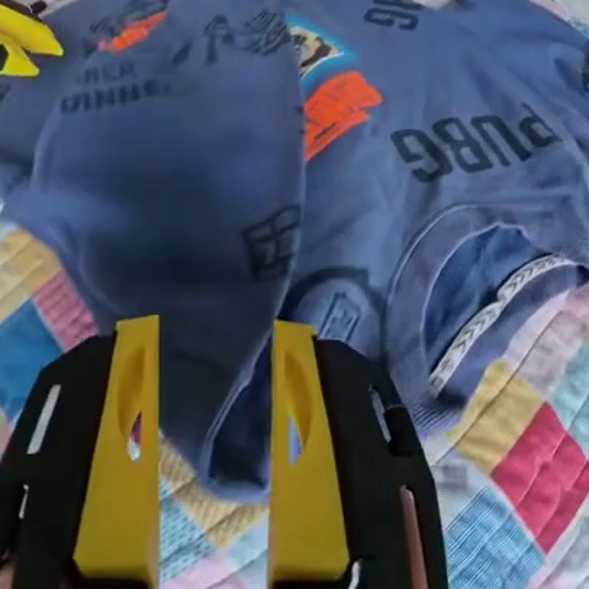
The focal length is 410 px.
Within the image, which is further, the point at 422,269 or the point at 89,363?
the point at 422,269

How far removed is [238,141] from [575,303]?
0.920 feet

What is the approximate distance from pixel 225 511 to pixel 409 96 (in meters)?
0.357

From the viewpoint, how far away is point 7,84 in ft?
1.145

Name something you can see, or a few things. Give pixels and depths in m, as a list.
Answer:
- blue sweatshirt (438, 157): 0.312 m

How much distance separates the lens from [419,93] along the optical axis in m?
0.348

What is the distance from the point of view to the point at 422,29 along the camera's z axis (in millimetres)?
393

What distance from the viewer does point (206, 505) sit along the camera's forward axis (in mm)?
189

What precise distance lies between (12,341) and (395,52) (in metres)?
0.432

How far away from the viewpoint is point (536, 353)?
0.252 meters

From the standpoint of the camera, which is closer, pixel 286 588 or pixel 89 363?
pixel 286 588

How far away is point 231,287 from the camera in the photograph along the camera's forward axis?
24.2 centimetres

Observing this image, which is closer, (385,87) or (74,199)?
(74,199)

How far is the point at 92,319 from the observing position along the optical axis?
0.235 metres

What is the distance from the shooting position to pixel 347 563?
0.193ft

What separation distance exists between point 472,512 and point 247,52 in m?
0.416

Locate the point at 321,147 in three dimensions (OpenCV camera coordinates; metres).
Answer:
(0.023, -0.111, 0.302)

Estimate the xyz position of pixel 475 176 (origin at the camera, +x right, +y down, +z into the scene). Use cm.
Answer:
(14.5, -9.3, 30.7)
